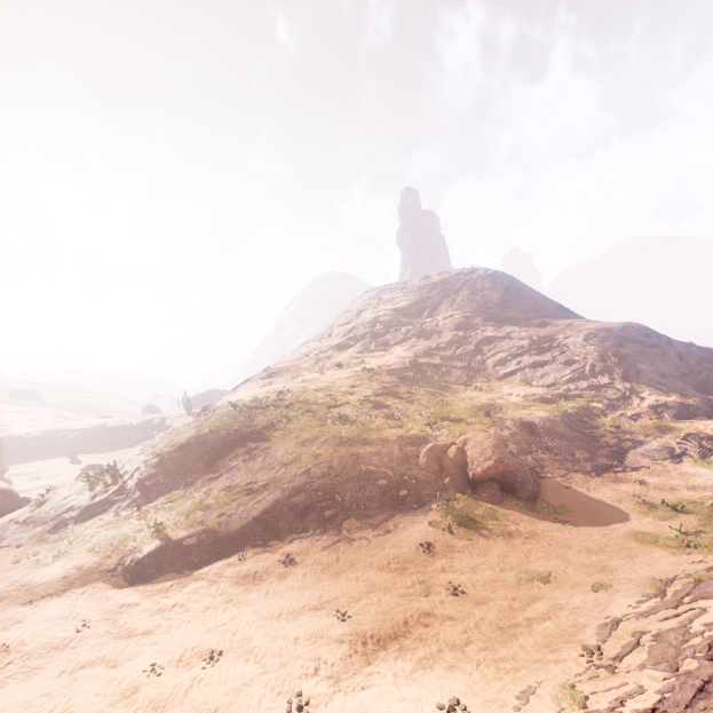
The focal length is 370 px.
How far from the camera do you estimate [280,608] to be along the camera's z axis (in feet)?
38.9

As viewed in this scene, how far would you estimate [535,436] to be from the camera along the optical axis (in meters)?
22.5

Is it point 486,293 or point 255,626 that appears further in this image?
point 486,293

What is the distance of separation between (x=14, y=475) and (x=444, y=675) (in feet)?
188

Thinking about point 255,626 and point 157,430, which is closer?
point 255,626

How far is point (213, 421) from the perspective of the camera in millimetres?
23740

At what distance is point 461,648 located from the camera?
931cm

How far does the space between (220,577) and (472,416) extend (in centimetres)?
1751

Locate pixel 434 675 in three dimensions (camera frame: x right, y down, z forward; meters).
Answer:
(1.80, 7.39, 8.50)

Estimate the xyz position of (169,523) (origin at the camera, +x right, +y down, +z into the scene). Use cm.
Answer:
(-833, 748, 1642)

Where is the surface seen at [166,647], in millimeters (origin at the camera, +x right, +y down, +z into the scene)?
(-5442, 8340, 10546)

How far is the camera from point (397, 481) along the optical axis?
18.1 m

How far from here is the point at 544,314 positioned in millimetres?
47553

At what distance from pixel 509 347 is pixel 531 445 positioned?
727 inches

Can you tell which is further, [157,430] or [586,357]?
[157,430]

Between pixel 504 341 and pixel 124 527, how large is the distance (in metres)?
35.9

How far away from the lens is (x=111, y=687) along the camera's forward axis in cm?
927

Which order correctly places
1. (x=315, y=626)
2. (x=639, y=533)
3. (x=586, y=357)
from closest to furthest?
(x=315, y=626)
(x=639, y=533)
(x=586, y=357)

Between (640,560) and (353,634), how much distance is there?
9.91m

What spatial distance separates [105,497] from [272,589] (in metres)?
12.0

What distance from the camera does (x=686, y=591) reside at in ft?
30.4

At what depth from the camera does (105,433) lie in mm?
62329

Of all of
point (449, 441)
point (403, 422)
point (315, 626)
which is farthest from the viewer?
point (403, 422)
